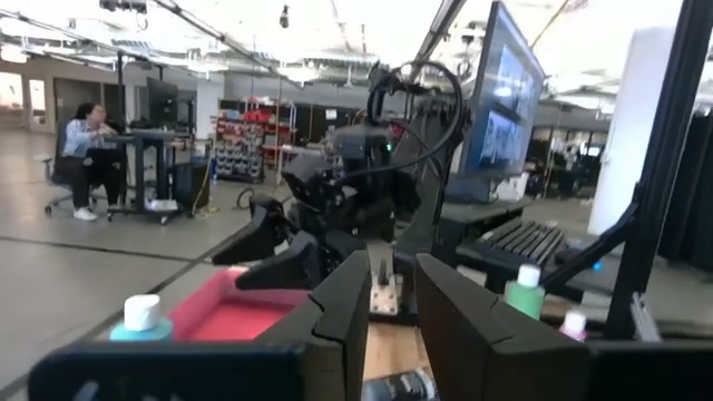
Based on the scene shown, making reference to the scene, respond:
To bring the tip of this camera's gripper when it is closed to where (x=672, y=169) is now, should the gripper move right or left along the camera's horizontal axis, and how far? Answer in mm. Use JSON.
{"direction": "right", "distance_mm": 459}

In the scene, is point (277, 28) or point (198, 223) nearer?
point (198, 223)

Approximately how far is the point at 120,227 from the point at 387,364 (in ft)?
12.22

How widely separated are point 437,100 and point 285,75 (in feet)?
16.60

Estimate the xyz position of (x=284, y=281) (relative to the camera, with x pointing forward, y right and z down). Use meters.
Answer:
(0.332, -0.069, 0.071)

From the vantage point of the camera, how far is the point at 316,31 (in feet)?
16.42

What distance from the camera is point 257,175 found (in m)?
5.51

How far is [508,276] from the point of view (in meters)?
0.83

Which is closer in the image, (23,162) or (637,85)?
(637,85)

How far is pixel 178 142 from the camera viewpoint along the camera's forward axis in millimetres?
4074

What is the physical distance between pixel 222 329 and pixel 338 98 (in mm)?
5097

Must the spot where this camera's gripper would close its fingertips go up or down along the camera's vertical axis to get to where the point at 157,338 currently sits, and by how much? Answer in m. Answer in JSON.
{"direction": "down", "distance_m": 0.100}

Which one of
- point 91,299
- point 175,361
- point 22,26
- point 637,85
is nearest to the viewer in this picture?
point 175,361

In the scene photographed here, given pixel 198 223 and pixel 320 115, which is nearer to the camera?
pixel 198 223

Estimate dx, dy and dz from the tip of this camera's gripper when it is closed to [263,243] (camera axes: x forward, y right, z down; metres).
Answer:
(0.281, -0.114, 0.024)

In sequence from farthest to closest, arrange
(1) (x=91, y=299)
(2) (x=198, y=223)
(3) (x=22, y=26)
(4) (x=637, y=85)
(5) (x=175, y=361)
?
(3) (x=22, y=26) → (2) (x=198, y=223) → (4) (x=637, y=85) → (1) (x=91, y=299) → (5) (x=175, y=361)

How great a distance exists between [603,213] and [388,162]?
141.71 inches

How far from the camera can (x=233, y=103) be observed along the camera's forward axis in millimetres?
5281

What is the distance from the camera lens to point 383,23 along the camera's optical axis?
16.105 ft

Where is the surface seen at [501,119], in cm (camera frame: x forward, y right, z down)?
(101.6, 40.2, -23.8)

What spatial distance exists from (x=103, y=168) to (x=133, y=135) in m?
0.45

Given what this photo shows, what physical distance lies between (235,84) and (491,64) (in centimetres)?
506.2

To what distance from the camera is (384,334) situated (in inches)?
23.95

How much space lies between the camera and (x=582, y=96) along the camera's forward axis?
4.81 metres

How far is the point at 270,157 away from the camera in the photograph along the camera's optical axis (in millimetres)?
5483

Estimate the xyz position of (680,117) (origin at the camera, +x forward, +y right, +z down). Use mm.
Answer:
(523, 470, -127)

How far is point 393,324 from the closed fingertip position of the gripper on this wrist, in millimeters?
571
